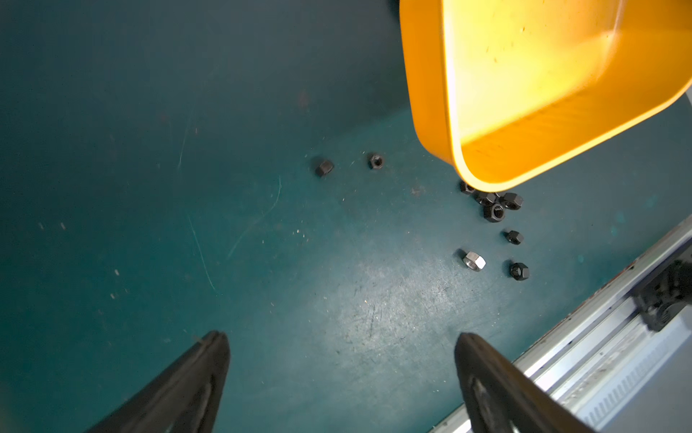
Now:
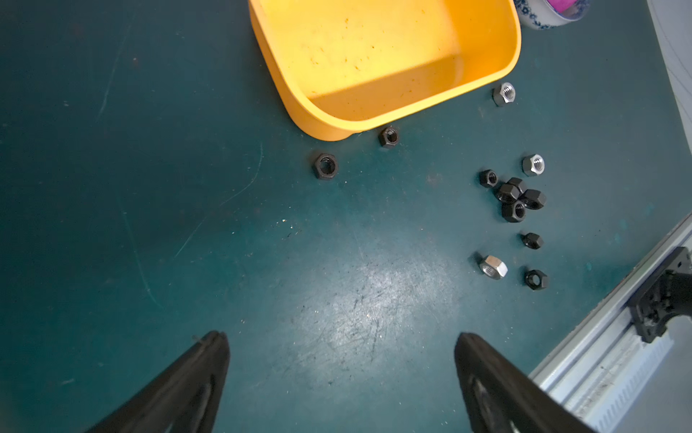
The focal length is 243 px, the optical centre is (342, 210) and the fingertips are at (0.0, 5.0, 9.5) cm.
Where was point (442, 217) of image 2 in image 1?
[426, 221]
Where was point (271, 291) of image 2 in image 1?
[291, 282]
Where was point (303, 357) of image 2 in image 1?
[316, 331]
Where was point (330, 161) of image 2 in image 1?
[330, 184]
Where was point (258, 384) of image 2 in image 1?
[285, 349]
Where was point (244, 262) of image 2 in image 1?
[271, 262]
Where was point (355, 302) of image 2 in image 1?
[355, 290]
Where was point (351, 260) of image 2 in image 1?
[350, 259]
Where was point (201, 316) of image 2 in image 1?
[244, 300]
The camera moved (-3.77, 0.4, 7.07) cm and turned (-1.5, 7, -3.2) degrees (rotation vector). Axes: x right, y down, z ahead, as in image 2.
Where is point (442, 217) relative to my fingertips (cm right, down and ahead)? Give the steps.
Same point in image 1: (426, 221)
Lens distortion: small
With the camera's turn undone = (426, 221) rotated by (1.5, -7, 3.2) degrees = (393, 218)
Shift in x = 393 - 442 = -49 px
Pixels from centre = 393 - 342 = 51 px
Depth = (focal length · move right - pixels from centre · move ahead) / shift = (243 · (-3.77) - 51 · 7.07) / (-49) = (-916.11 - 360.57) / (-49) = -1276.68 / (-49) = 26.1 cm
Right of the camera = (x - centre x) · depth / focal length = (442 - 342) · 26.1 / 243 = 10.7 cm
Down from the camera = (y - centre y) · depth / focal length = (217 - 210) · 26.1 / 243 = 0.8 cm
Offset = (right, down, depth) - fingertips = (10.7, 0.8, 26.1) - (0.0, 5.0, 9.5) = (10.7, -4.2, 16.6) cm
If I closed now, would that point be between the fingertips? no
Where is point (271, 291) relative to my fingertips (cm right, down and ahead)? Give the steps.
Same point in image 1: (291, 282)
Lens distortion: small, but non-square pixels can throw off triangulation
Depth ≈ 20.2 cm
Right of the camera ≈ -5.9 cm
Down from the camera ≈ 6.4 cm
Offset = (right, down, depth) - fingertips = (-5.9, 6.4, 20.2) - (0.0, 5.0, 9.5) = (-5.9, 1.4, 10.7) cm
If I closed now, would that point be between the fingertips? no
